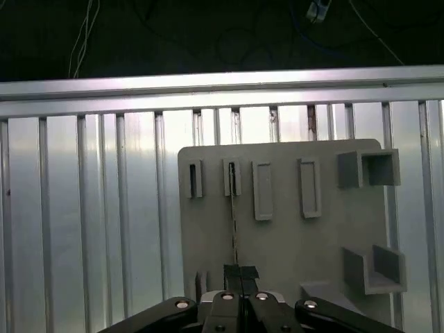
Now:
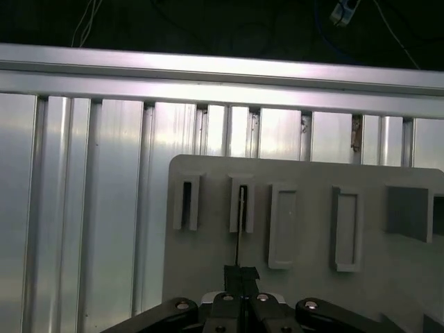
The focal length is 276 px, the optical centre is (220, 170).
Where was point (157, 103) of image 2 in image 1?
[164, 112]
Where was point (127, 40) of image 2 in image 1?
[121, 56]
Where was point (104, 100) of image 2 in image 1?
[125, 113]
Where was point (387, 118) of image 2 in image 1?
[333, 105]
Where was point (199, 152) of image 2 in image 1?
[198, 144]
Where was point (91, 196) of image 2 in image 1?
[123, 184]
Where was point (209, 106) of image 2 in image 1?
[202, 110]
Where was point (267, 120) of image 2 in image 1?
[245, 116]
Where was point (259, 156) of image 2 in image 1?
[242, 142]
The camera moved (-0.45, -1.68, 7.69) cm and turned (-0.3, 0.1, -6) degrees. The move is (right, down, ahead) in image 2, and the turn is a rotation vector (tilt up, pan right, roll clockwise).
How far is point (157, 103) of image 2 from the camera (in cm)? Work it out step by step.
In image 1: (164, 112)
Lens distortion: small
With the camera's turn undone = (164, 112) rotated by (0.3, -0.1, 6) degrees = (170, 105)
Parallax in x = 170 - 157 = 13 px
Pixels from centre = 170 - 220 = -50 px
Depth = (focal length * move right - pixels from centre * move ahead) / parallax = (276 * (-0.45) - (-50) * 7.69) / 13 = (-124.2 - (-384.5)) / 13 = 260.3 / 13 = 20.0 cm
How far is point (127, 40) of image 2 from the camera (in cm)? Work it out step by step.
In image 1: (121, 56)
Lens distortion: small
With the camera's turn undone = (121, 56) rotated by (0.3, -0.1, 6) degrees = (133, 44)
Parallax in x = 133 - 127 = 6 px, too small to triangulate
Depth: about 102.7 cm
